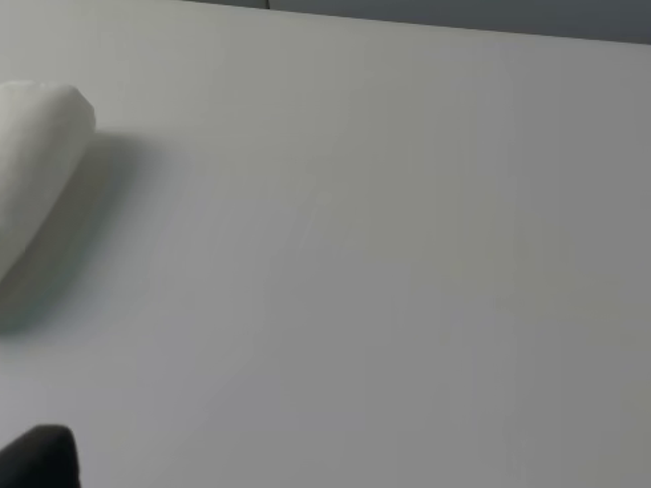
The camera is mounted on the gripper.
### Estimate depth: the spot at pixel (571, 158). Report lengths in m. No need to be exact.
0.54

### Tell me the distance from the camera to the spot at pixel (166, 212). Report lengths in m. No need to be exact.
0.52

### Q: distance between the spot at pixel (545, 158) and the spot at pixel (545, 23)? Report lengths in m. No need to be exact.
0.31

